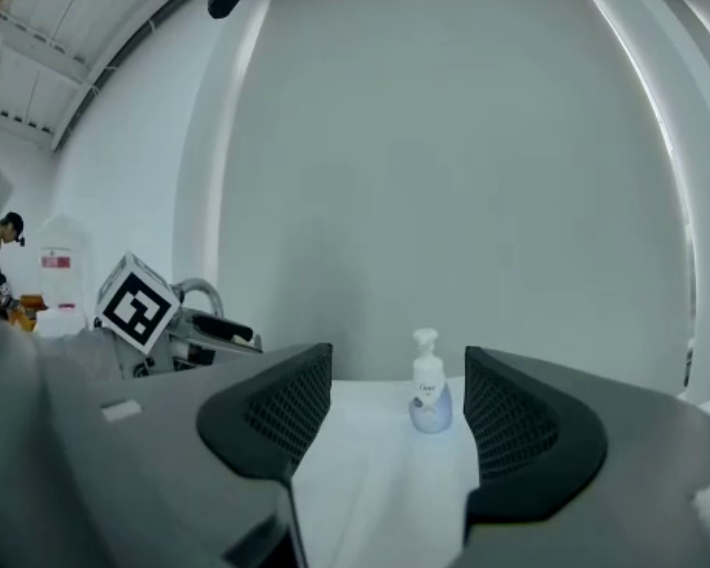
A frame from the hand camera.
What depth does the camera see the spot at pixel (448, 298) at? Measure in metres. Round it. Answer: 0.52
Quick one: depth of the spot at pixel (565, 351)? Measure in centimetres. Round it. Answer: 43
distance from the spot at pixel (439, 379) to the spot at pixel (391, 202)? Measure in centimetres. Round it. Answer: 41
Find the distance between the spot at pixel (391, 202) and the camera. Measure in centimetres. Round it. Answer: 54
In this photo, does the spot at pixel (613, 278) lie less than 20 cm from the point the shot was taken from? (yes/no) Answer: No.
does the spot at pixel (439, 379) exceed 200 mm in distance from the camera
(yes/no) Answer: Yes.
